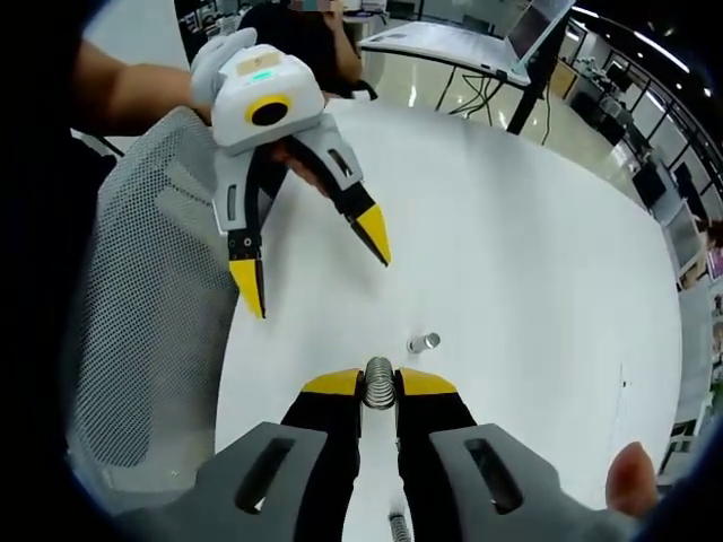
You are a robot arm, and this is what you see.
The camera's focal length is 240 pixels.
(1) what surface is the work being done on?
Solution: a white tabletop
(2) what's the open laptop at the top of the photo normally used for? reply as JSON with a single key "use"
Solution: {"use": "general computing work"}
(3) Report the depth difference of the point at (373, 316) with respect to the spring at (381, 383).
Solution: roughly 0.117 metres
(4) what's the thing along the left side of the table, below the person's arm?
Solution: a grey mesh basket or bin
